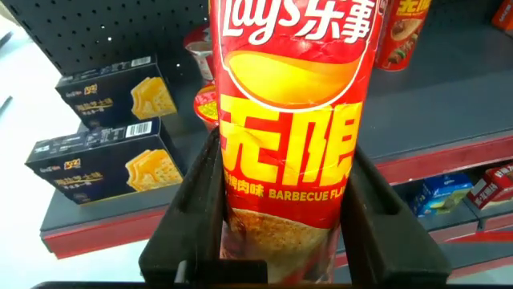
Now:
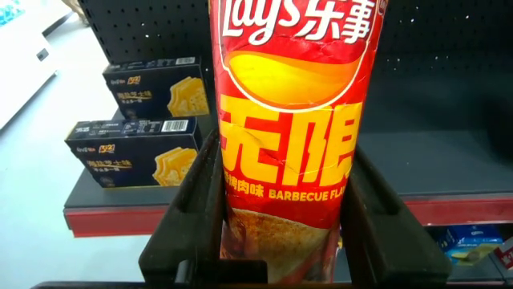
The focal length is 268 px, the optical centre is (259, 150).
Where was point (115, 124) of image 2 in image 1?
[76, 137]
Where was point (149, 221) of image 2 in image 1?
[132, 229]
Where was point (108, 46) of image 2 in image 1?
[57, 58]
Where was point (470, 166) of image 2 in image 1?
[431, 121]
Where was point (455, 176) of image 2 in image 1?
[419, 132]
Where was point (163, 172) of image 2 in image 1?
[137, 178]
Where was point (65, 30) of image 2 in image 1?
[9, 50]
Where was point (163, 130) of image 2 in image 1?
[127, 135]
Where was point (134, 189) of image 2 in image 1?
[111, 199]
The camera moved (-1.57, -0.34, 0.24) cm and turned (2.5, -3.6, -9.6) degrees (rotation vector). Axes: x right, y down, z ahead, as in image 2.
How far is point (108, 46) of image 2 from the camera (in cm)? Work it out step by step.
In image 1: (57, 58)
Lens distortion: small
Corrected for the turn = (57, 58) rotated by (-2.5, 3.6, 9.6) degrees = (101, 45)
Shift in x = 101 - 108 = -7 px, too small to triangulate
Estimated depth ≈ 49.9 cm
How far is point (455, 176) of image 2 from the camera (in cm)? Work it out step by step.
In image 1: (419, 132)
Lens distortion: small
Corrected for the turn = (419, 132) rotated by (-2.5, 3.6, 9.6) degrees = (443, 173)
Shift in x = 443 - 455 = -12 px
Pixels from centre = 443 - 259 = 184 px
Depth = (focal length × move right - pixels from centre × move ahead) / shift = (268 × (-1.57) - 184 × 0.24) / (-12) = (-420.76 - 44.16) / (-12) = -464.92 / (-12) = 38.7 cm
